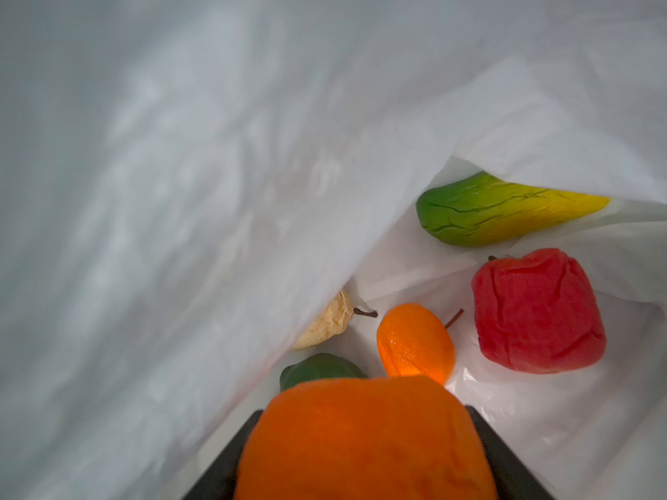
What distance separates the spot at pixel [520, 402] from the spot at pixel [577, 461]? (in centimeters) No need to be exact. The spot at pixel [520, 402] and the spot at pixel [577, 461] are 4 centimeters apart.
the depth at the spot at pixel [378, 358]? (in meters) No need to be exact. Measured from the camera, the spot at pixel [378, 358] is 0.24 meters away.
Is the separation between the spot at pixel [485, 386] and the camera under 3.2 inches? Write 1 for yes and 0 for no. 0
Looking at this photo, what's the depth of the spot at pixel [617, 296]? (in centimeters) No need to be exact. The depth of the spot at pixel [617, 296] is 17 centimeters.
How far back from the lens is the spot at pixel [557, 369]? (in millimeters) The spot at pixel [557, 369] lies at roughly 145 millimeters from the camera.
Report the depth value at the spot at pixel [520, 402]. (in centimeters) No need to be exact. In this image, the depth of the spot at pixel [520, 402] is roughly 18 centimeters.
